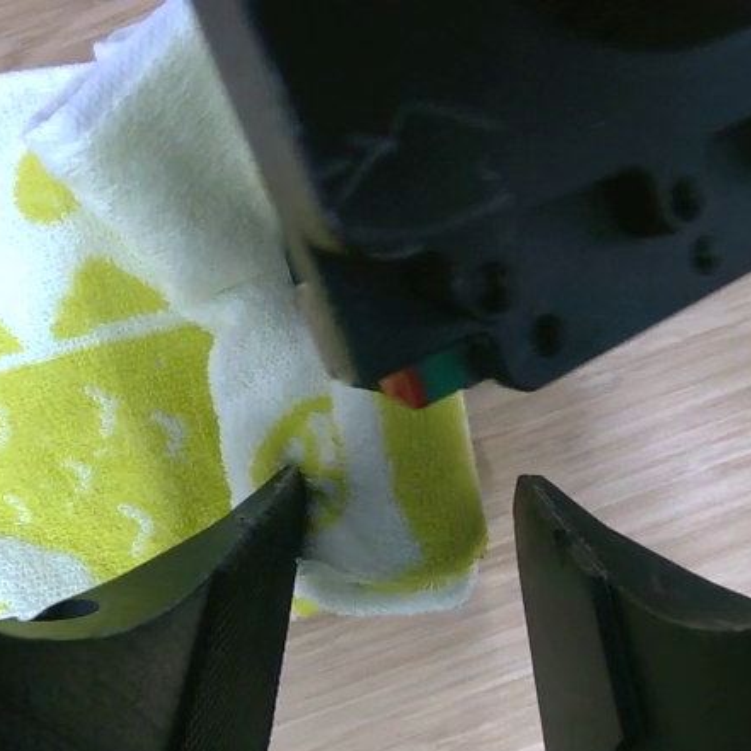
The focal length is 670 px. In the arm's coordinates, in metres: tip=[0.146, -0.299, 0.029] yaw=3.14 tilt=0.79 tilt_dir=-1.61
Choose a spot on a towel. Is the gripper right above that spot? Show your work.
Towel: pixel (104, 370)
Going straight down, the gripper lands at: (413, 494)
Error right in the image ≈ -0.069 m
Error up in the image ≈ 0.027 m
Image right, in the arm's axes = (cos(yaw), sin(yaw)) = (cos(3.14), sin(3.14)) = (-1.000, 0.002)
Image up, in the arm's axes = (-sin(yaw), cos(yaw)) = (-0.002, -1.000)
Move = error right × image right + error up × image up = -0.069 × (-1.000, 0.002) + 0.027 × (-0.002, -1.000) = (0.069, -0.027) m
Target = tip + move = (0.146, -0.299) + (0.069, -0.027) = (0.215, -0.326) m
Distance to move = √(0.069² + (-0.027)²) = 0.074 m
Lined up (within 0.02 m)? 0.074 ≥ 0.02, so no
